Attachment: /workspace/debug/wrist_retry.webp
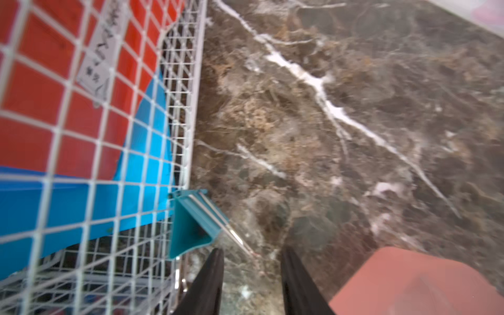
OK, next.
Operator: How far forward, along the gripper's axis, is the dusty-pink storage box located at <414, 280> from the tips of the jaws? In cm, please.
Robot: Around 1.7 cm
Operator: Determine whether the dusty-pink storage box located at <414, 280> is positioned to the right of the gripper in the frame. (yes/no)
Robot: Yes
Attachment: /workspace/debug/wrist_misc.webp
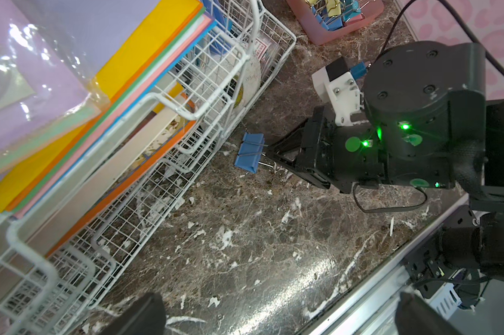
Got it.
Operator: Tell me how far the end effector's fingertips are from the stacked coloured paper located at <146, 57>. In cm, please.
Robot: Around 14.2 cm
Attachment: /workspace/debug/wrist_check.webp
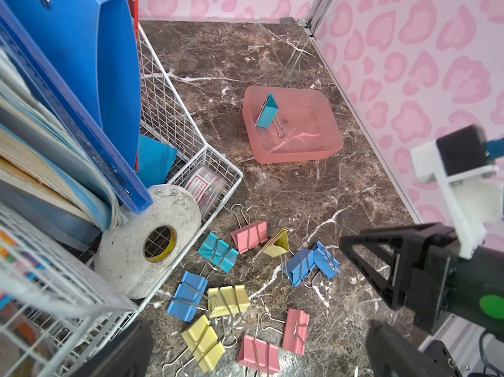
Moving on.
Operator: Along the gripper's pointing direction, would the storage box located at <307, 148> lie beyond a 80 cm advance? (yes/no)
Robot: No
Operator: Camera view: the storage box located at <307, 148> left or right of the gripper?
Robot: Right
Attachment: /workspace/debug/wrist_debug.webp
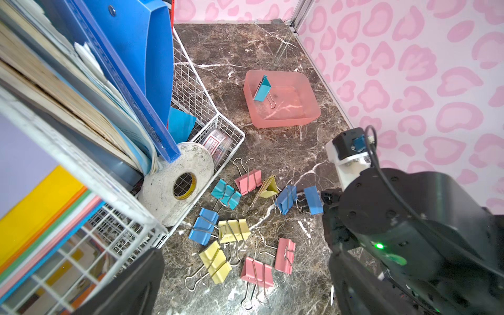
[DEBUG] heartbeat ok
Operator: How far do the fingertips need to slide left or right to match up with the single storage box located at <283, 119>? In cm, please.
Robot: 9.0 cm right
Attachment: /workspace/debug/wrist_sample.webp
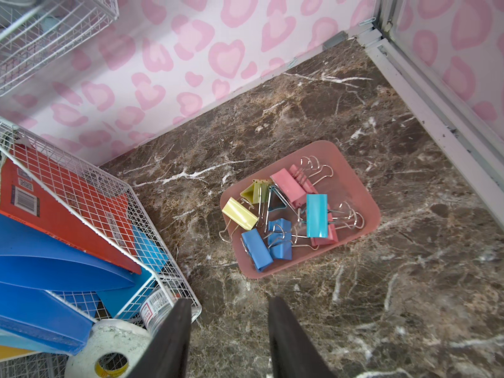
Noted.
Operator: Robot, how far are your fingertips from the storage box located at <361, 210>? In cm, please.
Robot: Around 25.3 cm
